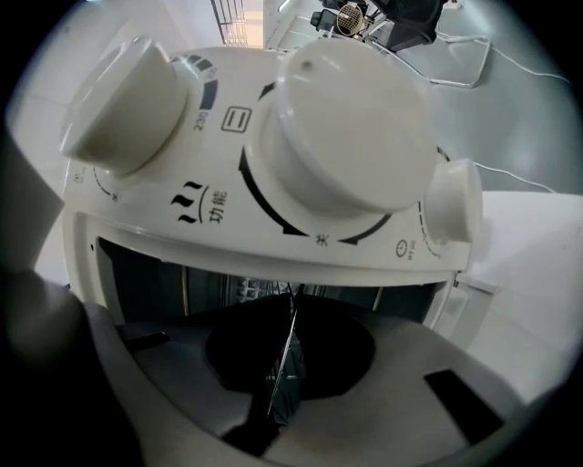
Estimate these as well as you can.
(1) At what distance from the camera does the point at <261, 101> appear?
(A) 14.6 cm
(B) 2.0 cm
(C) 3.8 cm
(D) 7.5 cm
Solution: (C) 3.8 cm
